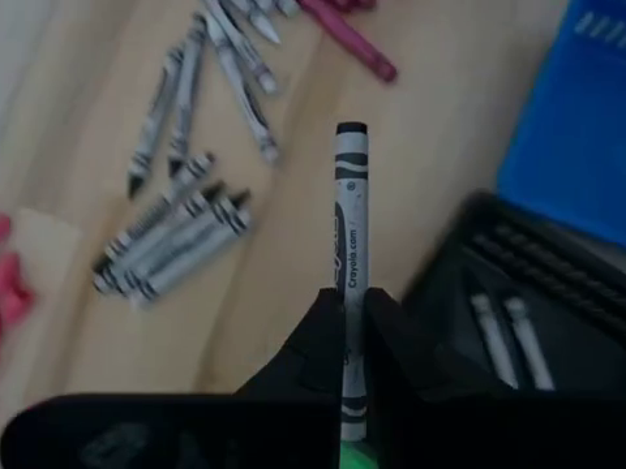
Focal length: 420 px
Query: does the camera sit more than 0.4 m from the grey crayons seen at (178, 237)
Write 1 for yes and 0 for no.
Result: 0
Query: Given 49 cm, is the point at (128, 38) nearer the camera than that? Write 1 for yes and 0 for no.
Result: 1
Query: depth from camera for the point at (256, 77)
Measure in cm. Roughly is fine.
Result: about 23 cm
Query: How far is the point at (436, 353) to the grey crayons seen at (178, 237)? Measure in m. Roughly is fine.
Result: about 0.18 m
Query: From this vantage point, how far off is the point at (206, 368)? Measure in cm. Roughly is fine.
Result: about 23 cm
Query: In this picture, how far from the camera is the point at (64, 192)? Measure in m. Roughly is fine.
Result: about 0.24 m
